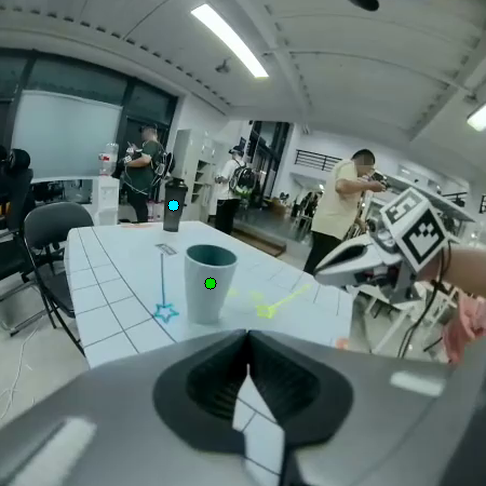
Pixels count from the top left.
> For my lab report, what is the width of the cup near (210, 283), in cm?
6.6 cm.
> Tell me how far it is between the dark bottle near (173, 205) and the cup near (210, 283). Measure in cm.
48.9 cm.
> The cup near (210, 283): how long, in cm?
13.8 cm.
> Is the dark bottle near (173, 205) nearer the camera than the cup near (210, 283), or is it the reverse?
The cup.
